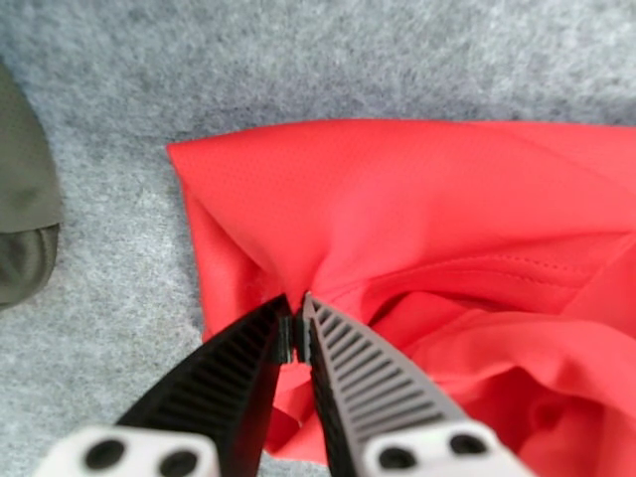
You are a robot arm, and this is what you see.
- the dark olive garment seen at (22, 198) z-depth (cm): 12.5
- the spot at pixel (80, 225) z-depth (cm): 14.2
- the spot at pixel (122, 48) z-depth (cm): 11.4
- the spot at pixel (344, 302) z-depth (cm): 13.3
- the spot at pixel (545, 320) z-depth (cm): 12.5
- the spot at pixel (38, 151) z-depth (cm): 12.4
